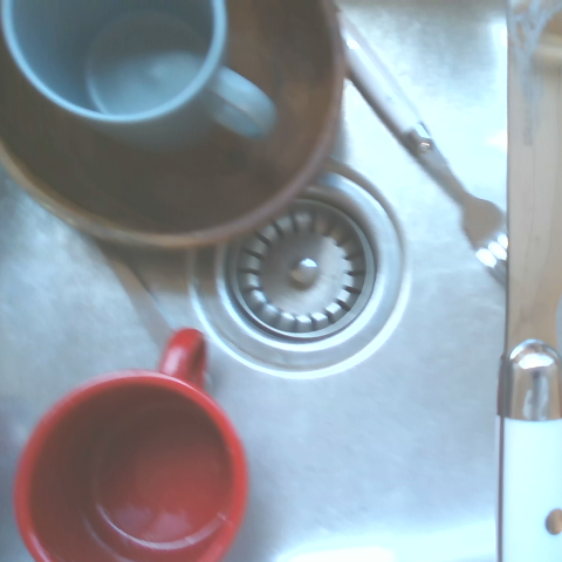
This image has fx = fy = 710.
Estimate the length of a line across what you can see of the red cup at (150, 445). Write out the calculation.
Physical span: about 8.4 cm
Opposite edges: (26, 445), (240, 445)
Apparent span = 240 - 26 = 214 px
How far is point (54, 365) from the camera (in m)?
0.369
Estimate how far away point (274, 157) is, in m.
0.377
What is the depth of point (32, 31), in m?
0.311
